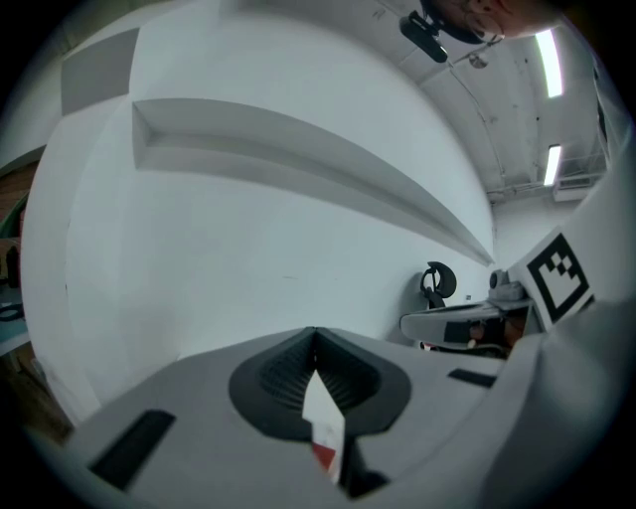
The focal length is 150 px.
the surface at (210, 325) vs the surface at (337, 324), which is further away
the surface at (337, 324)
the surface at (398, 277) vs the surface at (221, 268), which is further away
the surface at (398, 277)
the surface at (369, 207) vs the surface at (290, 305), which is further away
the surface at (369, 207)
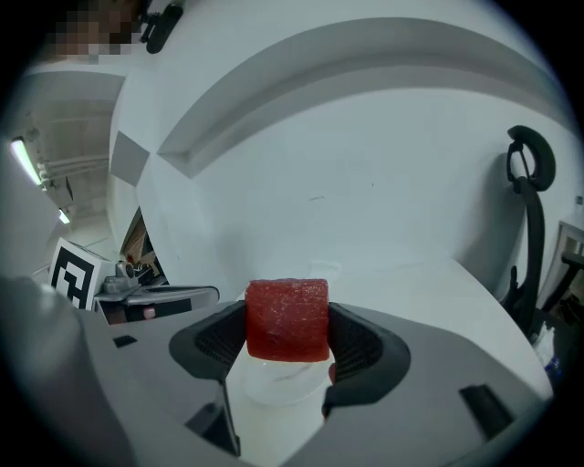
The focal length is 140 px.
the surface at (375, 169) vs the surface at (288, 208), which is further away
the surface at (288, 208)
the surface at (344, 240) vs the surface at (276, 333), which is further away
the surface at (344, 240)
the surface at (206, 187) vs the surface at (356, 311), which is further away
the surface at (206, 187)
